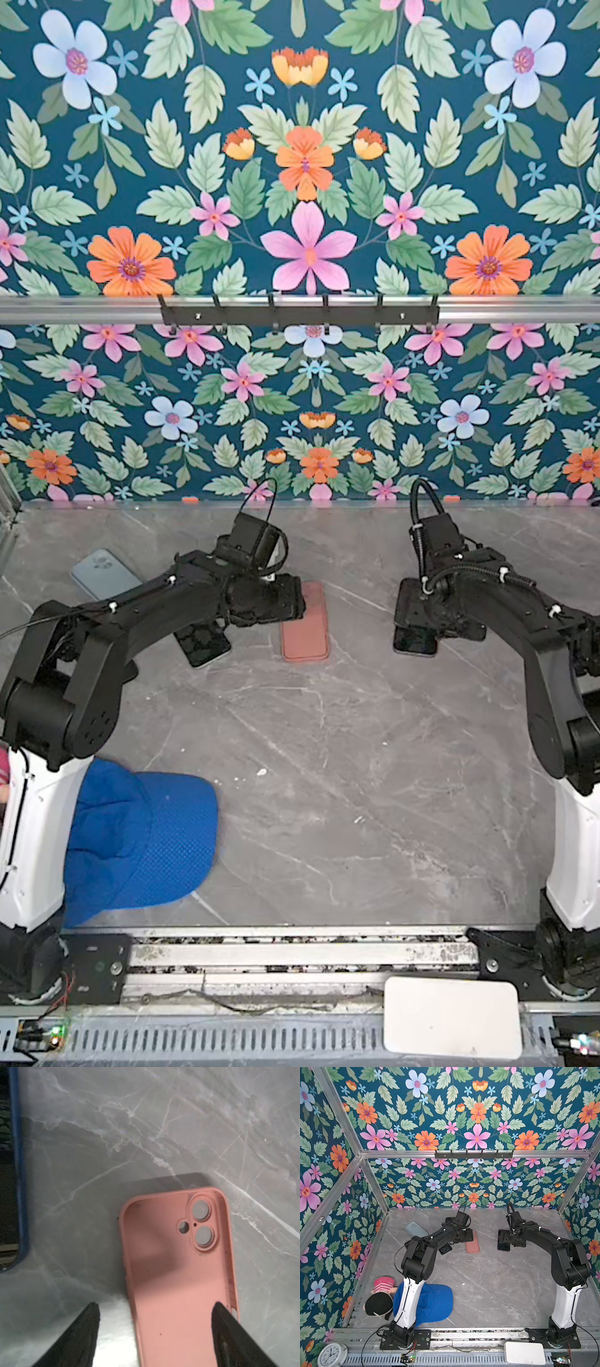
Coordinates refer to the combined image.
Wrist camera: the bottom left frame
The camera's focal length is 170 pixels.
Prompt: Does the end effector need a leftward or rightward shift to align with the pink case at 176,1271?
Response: right

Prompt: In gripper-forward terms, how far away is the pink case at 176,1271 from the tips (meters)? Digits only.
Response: 0.023

